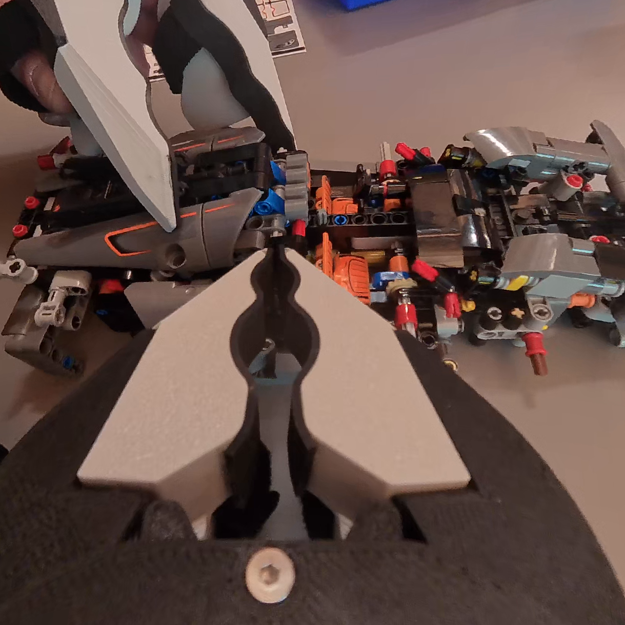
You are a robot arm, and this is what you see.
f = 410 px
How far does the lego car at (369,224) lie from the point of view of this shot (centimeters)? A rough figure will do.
roughly 17 cm

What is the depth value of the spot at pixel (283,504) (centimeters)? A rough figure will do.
roughly 16 cm

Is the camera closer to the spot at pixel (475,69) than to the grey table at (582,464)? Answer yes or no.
no

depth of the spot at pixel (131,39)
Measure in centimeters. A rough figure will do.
roughly 19 cm

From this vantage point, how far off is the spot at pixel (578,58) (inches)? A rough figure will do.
roughly 11 in

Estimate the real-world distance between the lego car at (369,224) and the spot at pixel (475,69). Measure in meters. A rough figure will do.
roughly 0.18 m

